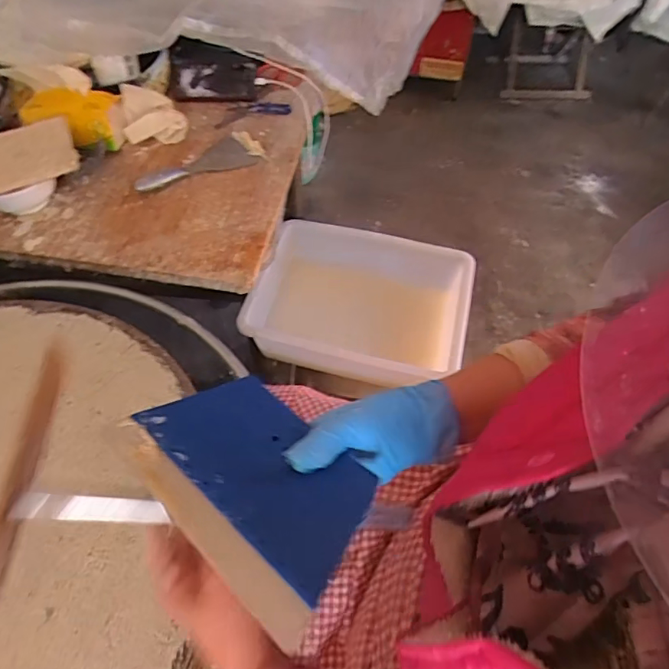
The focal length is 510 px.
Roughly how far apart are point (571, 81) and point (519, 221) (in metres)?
0.750

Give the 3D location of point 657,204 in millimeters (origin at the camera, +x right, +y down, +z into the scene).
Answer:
(939, -381, 1555)

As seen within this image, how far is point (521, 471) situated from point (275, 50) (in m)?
0.908

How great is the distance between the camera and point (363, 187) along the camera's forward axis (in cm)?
170.1

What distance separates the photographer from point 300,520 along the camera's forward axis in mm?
329

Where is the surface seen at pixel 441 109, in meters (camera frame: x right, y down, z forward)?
(0.371, -0.796, 1.820)

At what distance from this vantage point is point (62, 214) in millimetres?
779

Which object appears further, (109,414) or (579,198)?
(579,198)

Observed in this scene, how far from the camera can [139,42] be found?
84.4cm

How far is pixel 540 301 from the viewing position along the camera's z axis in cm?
141.3

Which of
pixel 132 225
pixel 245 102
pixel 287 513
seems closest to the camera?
pixel 287 513

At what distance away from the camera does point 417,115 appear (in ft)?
5.948

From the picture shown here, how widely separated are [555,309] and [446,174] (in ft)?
1.968

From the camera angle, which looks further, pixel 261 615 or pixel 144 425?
pixel 144 425

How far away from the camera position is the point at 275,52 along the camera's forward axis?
908 millimetres

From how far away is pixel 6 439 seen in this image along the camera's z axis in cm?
54.6

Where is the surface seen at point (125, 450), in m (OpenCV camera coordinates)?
(-0.149, 0.082, 0.352)

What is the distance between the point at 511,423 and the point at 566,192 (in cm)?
155.2

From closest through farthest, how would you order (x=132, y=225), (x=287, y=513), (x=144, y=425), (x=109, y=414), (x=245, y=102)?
1. (x=287, y=513)
2. (x=144, y=425)
3. (x=109, y=414)
4. (x=132, y=225)
5. (x=245, y=102)

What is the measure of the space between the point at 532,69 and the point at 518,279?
98.5 centimetres

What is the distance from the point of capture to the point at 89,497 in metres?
0.353

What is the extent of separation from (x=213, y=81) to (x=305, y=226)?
34.8cm

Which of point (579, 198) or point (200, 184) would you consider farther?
point (579, 198)
